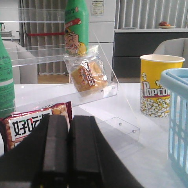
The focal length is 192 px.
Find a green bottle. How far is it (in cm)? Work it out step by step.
Position in the image: (76, 25)
Edges: (64, 27), (88, 27)
Apparent size = 88 - 64 = 24 px
Real size ≈ 6.4 cm
Depth = focal length × real size / apparent size = 192 × 6.4 / 24 = 51.2 cm
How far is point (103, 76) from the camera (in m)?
0.494
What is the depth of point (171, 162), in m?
0.391
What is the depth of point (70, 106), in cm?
39.0
